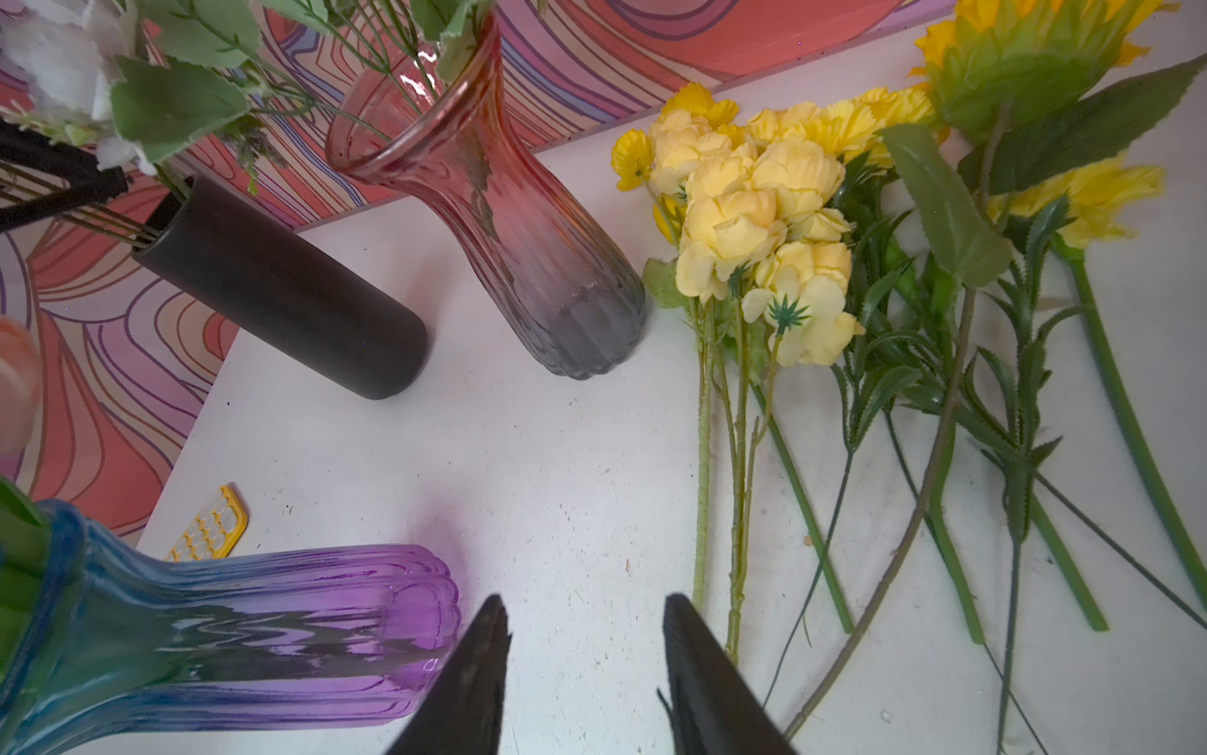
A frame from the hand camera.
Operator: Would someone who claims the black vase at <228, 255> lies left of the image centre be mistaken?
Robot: No.
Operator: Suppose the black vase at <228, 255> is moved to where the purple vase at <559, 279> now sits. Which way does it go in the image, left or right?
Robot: Right.
